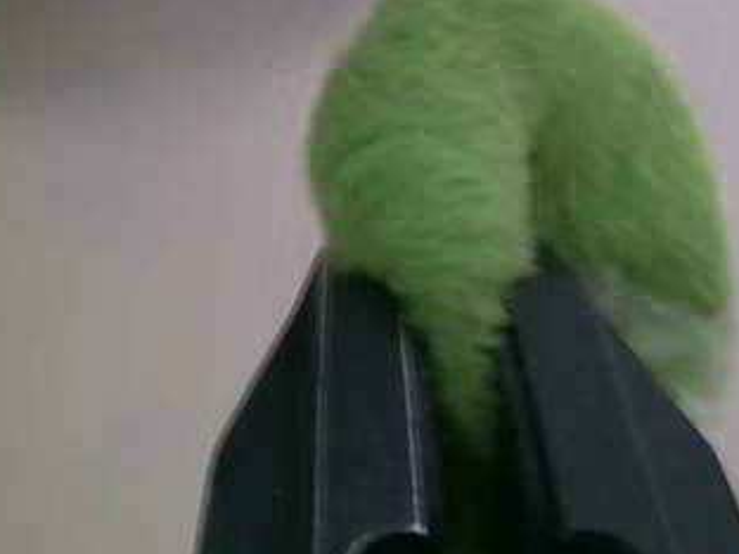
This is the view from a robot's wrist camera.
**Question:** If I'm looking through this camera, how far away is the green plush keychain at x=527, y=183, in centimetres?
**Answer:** It's roughly 8.5 cm from the lens.

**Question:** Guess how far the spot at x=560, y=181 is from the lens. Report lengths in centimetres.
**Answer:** The camera is 9.1 cm from the spot at x=560, y=181.

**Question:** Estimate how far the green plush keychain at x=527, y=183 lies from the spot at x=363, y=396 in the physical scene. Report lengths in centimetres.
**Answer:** Close to 2.9 cm.

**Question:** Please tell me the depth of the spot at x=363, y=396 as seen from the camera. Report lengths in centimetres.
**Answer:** The depth is 6.6 cm.

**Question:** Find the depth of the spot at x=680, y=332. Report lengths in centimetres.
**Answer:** 9.4 cm, roughly.

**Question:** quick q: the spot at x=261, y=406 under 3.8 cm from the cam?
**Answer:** no

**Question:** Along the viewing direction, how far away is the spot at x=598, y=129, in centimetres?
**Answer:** About 9.2 cm.

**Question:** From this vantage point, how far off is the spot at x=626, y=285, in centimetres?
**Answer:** Approximately 9.3 cm.

